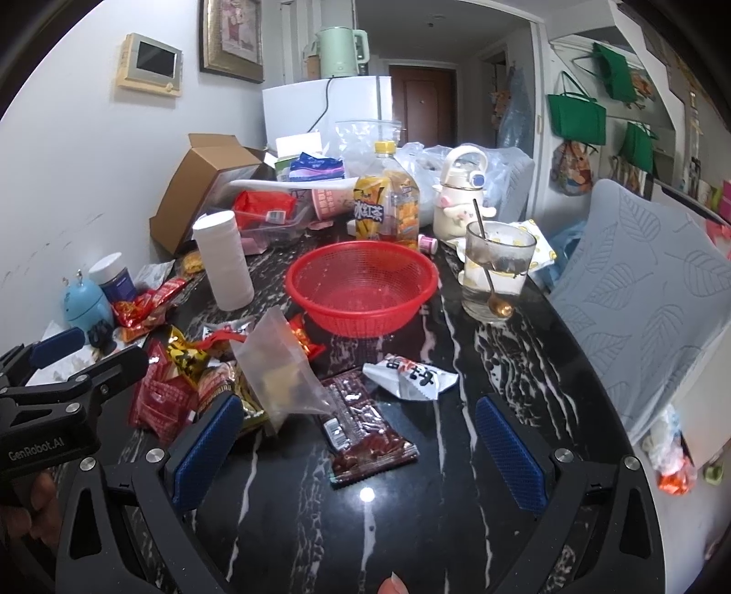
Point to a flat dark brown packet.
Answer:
(366, 432)

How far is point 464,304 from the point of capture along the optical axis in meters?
0.35

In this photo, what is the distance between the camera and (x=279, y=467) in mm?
195

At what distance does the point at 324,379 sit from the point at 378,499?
0.13m

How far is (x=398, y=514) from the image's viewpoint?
16.2 centimetres

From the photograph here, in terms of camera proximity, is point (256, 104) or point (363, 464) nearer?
point (363, 464)

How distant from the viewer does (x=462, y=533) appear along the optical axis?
14.3 cm

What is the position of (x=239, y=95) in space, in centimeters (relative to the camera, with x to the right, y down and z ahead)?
(-46.7, -84.1, 77.4)

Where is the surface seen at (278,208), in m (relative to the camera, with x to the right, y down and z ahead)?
(-0.165, -0.211, 0.525)

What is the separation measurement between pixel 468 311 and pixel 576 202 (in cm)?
193.1

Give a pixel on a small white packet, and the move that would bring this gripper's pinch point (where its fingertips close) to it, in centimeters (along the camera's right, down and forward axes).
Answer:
[411, 375], offset (4.4, 1.8, 10.6)

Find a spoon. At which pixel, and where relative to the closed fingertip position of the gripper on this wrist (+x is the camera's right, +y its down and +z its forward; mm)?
(500,307), offset (168, -43, 180)

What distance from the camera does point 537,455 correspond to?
64 millimetres

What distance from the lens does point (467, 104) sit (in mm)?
2604

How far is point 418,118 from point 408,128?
207mm

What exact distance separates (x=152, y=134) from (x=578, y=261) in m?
1.03

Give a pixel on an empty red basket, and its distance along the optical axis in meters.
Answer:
(361,286), 0.402 meters

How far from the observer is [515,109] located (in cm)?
146.3

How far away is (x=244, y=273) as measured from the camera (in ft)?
1.21

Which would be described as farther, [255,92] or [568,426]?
[255,92]

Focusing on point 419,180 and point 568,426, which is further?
point 419,180
